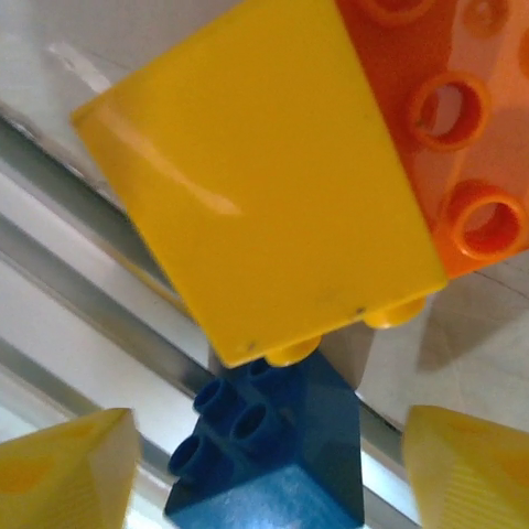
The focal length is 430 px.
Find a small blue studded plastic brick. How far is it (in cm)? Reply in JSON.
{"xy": [265, 447], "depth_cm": 7.4}
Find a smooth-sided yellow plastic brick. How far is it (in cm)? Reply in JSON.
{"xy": [257, 187], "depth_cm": 5.0}
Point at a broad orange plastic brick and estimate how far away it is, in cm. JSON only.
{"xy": [499, 122], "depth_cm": 5.5}
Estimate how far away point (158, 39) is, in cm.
7.3
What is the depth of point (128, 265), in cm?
9.1
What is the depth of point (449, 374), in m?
0.093
